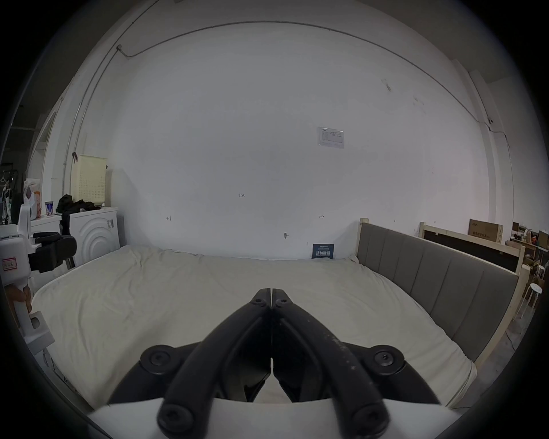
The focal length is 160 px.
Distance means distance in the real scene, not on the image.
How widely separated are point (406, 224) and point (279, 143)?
140.1cm

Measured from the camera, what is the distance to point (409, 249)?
0.610 meters

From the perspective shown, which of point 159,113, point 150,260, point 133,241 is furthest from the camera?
point 133,241

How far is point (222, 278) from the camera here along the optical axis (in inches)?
32.60

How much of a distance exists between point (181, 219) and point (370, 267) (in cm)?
145.6

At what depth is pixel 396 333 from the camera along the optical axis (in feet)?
1.214

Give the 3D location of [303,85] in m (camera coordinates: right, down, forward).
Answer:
(0.253, -1.177, 1.081)

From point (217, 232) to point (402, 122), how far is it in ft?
6.826

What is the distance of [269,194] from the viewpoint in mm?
1194

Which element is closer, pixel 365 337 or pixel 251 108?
pixel 365 337

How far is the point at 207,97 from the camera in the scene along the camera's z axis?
1.064 meters

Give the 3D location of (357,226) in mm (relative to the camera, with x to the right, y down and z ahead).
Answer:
(688, 56, 1238)

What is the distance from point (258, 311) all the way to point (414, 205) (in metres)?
1.818

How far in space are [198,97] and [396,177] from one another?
6.345 feet

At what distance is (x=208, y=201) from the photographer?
1183mm

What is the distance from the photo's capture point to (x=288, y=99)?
1100 mm

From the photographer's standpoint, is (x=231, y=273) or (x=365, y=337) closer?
(x=365, y=337)

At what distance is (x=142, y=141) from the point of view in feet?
3.582

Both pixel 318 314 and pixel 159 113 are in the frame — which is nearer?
pixel 318 314

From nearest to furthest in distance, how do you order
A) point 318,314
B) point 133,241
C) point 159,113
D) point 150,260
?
point 318,314 < point 150,260 < point 159,113 < point 133,241

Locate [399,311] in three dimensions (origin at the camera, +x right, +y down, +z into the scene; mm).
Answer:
(521, 381, 473)

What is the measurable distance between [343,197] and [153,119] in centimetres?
187.8

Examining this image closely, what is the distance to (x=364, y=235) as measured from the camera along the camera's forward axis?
1.086 meters
